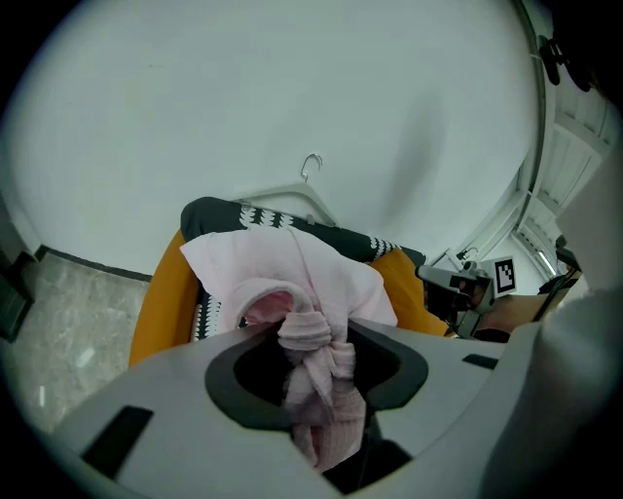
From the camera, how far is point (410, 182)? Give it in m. Its depth is about 0.548 m.
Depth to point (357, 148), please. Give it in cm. The camera is 41.3 cm from point (357, 148).
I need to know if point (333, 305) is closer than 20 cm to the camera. Yes.
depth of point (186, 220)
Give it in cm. Somewhere near 36.7 cm.
